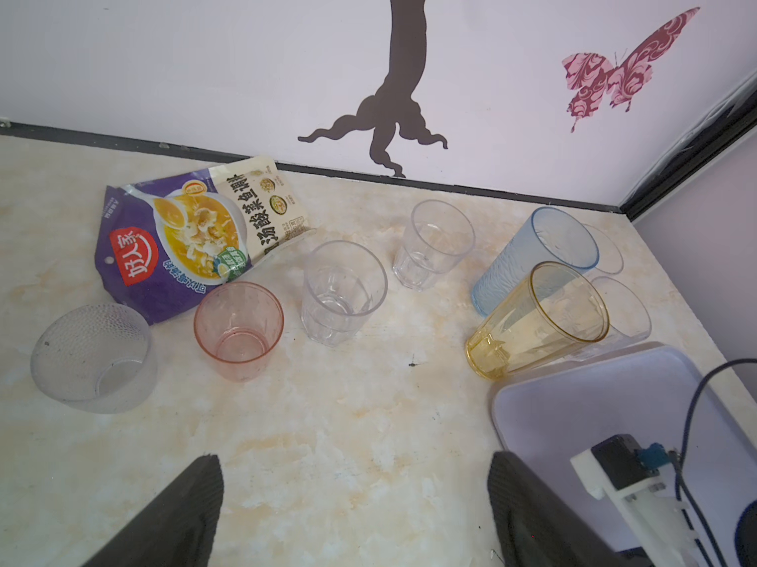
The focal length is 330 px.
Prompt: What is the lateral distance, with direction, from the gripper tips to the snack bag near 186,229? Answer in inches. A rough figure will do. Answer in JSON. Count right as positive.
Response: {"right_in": -8}

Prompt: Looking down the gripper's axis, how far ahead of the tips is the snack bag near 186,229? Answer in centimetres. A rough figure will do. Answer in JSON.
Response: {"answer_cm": 32}

